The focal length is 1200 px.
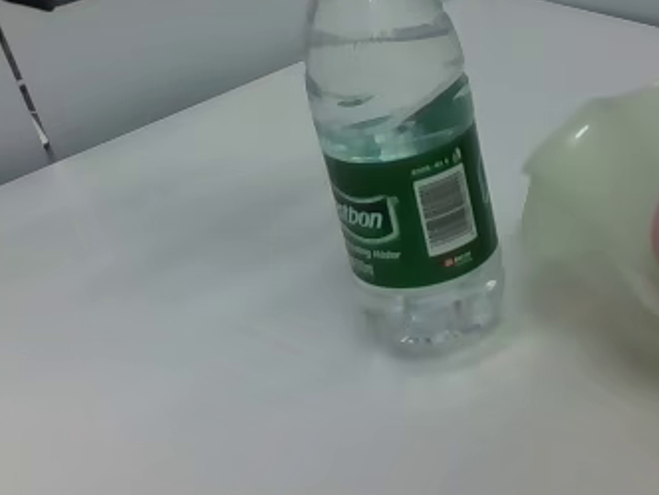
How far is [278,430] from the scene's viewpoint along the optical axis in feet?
1.536

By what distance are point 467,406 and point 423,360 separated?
0.040 m

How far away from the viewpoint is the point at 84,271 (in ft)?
2.125

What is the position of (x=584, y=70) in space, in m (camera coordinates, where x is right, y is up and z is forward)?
(0.151, 0.105, 0.707)

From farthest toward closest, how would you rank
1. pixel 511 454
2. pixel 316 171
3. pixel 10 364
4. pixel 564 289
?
1. pixel 316 171
2. pixel 10 364
3. pixel 564 289
4. pixel 511 454

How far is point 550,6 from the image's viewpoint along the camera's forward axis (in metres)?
0.824

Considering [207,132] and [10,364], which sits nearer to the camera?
[10,364]

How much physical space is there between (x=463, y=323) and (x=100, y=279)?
0.232 m

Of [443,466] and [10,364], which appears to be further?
[10,364]

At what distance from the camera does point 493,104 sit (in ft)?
2.291

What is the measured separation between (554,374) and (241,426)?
0.403 ft

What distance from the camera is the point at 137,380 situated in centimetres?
52.9

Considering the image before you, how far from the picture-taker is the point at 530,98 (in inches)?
27.12

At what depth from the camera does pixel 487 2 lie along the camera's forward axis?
873 millimetres

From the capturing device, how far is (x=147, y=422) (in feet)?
1.634

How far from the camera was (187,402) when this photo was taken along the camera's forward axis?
0.504m

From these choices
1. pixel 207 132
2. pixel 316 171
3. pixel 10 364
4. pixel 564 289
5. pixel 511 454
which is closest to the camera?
pixel 511 454

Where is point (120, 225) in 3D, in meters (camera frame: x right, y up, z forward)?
(-0.120, 0.013, 0.690)

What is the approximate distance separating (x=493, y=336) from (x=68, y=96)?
45.2 cm

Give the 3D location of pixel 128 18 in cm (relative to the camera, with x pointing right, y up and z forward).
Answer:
(-14.0, 15.9, 82.9)

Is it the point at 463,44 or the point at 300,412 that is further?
the point at 463,44

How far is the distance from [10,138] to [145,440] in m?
0.399

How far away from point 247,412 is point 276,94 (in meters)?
0.376
